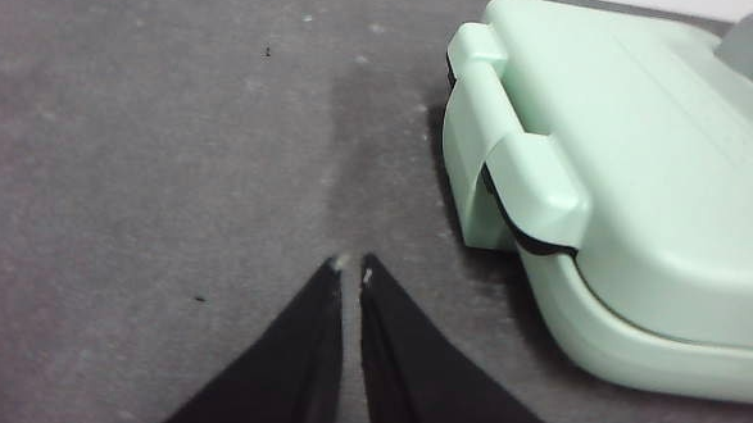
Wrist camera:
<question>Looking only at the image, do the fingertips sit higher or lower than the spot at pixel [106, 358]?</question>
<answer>higher</answer>
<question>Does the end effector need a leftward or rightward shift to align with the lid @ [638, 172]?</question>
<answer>right</answer>
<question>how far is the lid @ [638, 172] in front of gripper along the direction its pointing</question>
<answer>107 mm</answer>
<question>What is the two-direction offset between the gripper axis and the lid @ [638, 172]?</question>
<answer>right: 112 mm, then down: 24 mm</answer>
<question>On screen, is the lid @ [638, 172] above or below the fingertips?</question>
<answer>above</answer>
